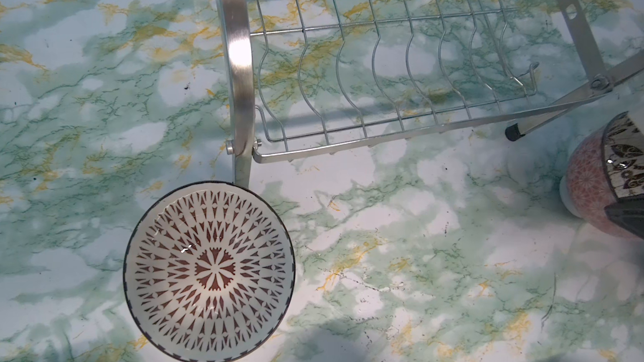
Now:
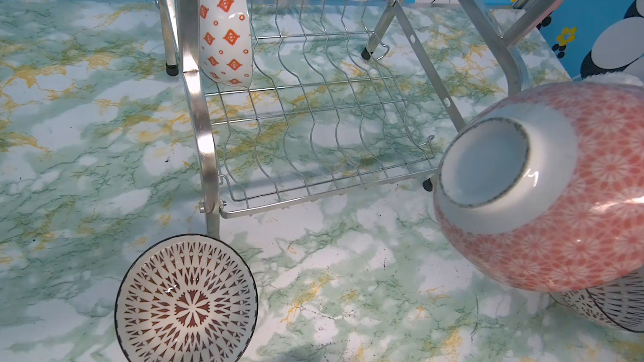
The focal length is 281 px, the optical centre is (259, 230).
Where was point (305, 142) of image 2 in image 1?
[359, 70]
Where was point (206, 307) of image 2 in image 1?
[231, 268]
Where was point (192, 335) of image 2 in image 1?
[214, 300]
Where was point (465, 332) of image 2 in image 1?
[535, 316]
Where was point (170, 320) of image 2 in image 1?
[190, 281]
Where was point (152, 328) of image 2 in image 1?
[168, 289]
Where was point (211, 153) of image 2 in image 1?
[250, 67]
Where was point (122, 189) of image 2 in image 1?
[134, 121]
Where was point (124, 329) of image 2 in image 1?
[135, 292]
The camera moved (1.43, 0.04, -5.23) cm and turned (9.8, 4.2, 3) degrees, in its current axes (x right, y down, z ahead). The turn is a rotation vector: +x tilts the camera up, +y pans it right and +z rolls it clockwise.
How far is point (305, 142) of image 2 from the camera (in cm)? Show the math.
Same point in image 1: (359, 70)
Lens distortion: small, but non-square pixels can throw off triangulation
Depth ≈ 38.4 cm
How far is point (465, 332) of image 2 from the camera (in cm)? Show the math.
Same point in image 1: (535, 316)
Lens distortion: small
With the camera's turn undone = (535, 316) rotated by (-9.8, -4.2, -3) degrees = (518, 349)
Parallax in x = 518 − 465 = 53 px
Pixels from centre = 518 − 259 = 259 px
Depth = (focal length × move right − pixels from centre × move ahead) / parallax = (281 × 1.43 − 259 × (-5.23)) / 53 = (401.83 − (-1354.57)) / 53 = 1756.4 / 53 = 33.1 cm
